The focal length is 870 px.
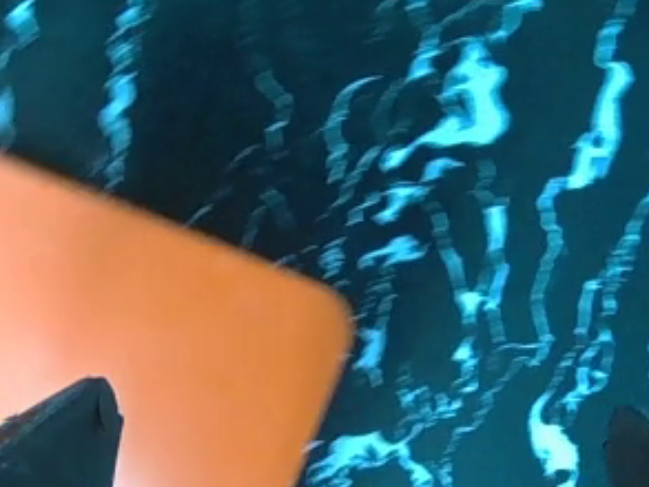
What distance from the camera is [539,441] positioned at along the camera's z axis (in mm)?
342

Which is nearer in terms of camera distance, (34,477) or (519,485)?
(34,477)

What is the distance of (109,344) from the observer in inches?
9.74

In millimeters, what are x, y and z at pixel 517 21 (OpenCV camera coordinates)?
(73, -84, 333)

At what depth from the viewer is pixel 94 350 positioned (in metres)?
0.247

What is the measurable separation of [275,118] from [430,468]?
0.147 metres

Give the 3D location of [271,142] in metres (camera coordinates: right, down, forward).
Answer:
(-0.019, -0.036, 0.320)

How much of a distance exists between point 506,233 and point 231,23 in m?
0.129

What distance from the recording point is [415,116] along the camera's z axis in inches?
12.92

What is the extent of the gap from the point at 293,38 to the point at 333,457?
15.6cm

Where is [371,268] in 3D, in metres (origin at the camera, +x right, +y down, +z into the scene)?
(0.018, 0.010, 0.327)

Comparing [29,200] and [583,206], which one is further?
[583,206]

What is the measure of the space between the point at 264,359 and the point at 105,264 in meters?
0.053

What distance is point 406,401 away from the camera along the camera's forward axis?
332 mm

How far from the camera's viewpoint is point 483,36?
1.088 ft

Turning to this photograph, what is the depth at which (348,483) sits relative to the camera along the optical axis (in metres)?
0.329

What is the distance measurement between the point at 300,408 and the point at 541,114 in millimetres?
157

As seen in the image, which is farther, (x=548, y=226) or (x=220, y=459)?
(x=548, y=226)

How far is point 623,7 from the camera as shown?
1.117 feet

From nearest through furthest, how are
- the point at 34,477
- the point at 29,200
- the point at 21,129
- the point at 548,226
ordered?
the point at 34,477 < the point at 29,200 < the point at 21,129 < the point at 548,226

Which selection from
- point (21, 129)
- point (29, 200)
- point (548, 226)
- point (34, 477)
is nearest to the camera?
point (34, 477)

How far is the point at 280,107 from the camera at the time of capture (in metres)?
0.320

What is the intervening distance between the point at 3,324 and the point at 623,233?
9.21 inches
